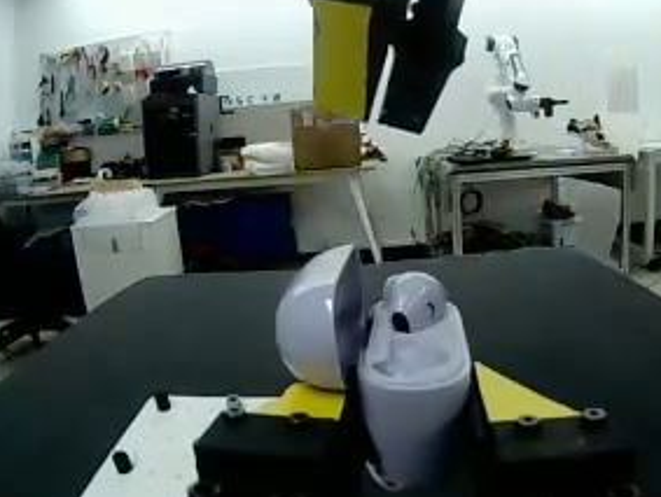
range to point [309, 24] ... 2.92 m
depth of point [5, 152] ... 3.20 m
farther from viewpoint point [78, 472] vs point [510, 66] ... Point [510, 66]
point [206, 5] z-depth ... 2.97 m
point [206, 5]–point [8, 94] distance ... 1.83 m
